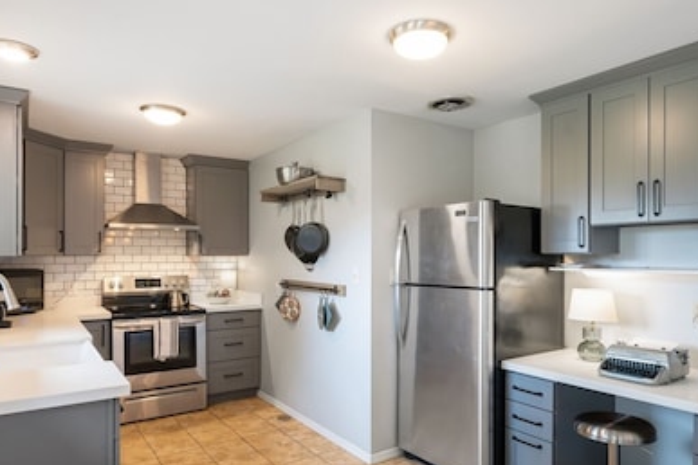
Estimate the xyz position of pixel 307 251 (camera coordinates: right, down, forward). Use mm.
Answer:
(-323, 156, 4037)

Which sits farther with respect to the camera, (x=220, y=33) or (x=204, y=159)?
(x=204, y=159)

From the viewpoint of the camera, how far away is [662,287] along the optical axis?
9.28 ft

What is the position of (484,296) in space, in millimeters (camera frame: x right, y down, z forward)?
(790, 376, 2933)

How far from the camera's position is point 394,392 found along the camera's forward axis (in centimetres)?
353

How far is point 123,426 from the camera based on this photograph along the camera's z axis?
13.8ft

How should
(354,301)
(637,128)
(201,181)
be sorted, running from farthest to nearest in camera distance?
1. (201,181)
2. (354,301)
3. (637,128)

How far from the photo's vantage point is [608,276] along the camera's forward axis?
309 centimetres

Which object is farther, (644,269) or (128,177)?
(128,177)

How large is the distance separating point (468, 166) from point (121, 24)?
2587 millimetres

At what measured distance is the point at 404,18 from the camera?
86.8 inches

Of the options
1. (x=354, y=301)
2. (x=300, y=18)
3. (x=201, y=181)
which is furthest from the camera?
(x=201, y=181)

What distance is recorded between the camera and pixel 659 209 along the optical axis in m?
2.55

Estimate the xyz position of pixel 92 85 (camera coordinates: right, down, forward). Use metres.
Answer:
(-1.51, -0.86, 3.10)

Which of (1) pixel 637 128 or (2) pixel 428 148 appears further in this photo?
(2) pixel 428 148

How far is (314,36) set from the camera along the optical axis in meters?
2.40

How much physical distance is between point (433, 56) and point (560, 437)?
82.8 inches

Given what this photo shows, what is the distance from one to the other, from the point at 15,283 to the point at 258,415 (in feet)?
7.47

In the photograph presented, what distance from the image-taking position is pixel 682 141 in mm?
2472

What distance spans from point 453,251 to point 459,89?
0.97 metres

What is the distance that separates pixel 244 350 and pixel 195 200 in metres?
1.54

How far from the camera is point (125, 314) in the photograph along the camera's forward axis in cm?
439

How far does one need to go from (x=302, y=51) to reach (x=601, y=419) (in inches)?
93.0
